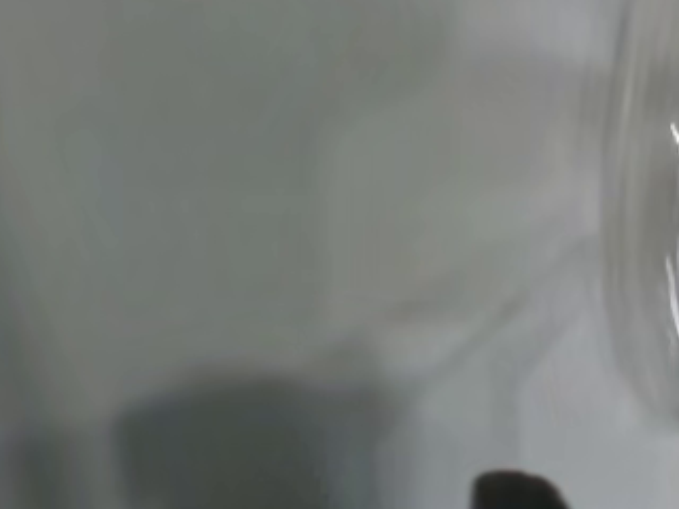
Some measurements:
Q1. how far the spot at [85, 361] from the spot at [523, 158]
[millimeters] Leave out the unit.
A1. 71

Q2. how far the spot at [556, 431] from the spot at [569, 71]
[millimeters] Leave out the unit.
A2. 47

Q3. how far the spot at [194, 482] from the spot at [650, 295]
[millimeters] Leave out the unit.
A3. 99

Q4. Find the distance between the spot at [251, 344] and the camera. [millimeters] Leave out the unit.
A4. 113

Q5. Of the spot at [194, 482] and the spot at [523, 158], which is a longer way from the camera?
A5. spot at [523, 158]

